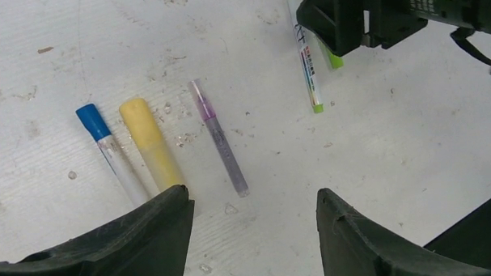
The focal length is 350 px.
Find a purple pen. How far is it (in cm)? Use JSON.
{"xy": [207, 114], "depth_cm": 33.0}
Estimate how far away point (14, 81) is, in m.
0.291
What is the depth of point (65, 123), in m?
0.300
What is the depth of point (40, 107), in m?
0.295
